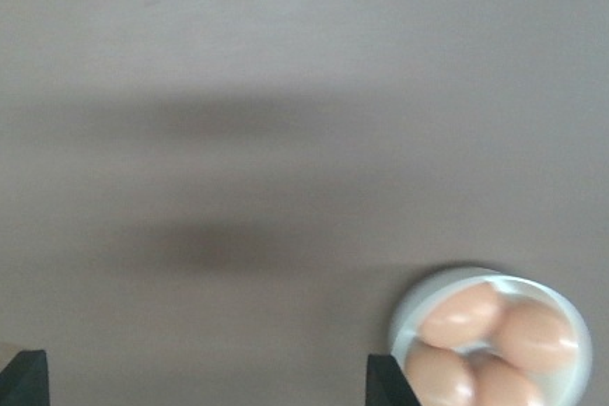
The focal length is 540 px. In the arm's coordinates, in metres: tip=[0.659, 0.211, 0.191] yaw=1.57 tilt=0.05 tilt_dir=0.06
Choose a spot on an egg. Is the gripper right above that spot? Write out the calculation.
Egg: pixel (464, 318)
Where the gripper would land: (228, 212)
Error right in the picture ≈ 0.143 m
Error up in the picture ≈ -0.058 m
Picture right, in the arm's axes = (cos(yaw), sin(yaw)) = (cos(1.57), sin(1.57)) = (0.001, 1.000)
Picture up, in the arm's axes = (-sin(yaw), cos(yaw)) = (-1.000, 0.001)
Move = error right * picture right + error up * picture up = 0.143 * (0.001, 1.000) + (-0.058) * (-1.000, 0.001) = (0.058, 0.143) m
Target = tip + move = (0.659, 0.211) + (0.058, 0.143) = (0.717, 0.354) m
Length of the move = sqrt(0.058^2 + 0.143^2) = 0.154 m
Lined up (within 0.02 m)? 0.154 >= 0.02, so no
